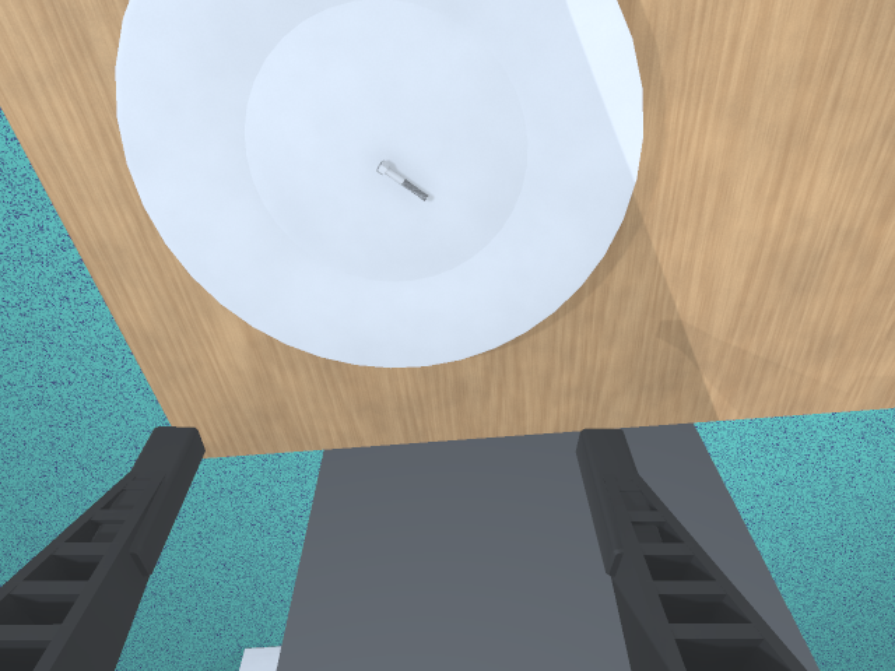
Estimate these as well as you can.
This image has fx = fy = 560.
Does the hand's line of travel pass the bolt at a distance of 3 cm or less?
yes
Determine how far the end effector tips are from pixel (430, 341). Reply in plain English.
21.5 cm away.
Is the plate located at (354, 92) within a radius of 10 cm around the gripper fingertips?
no
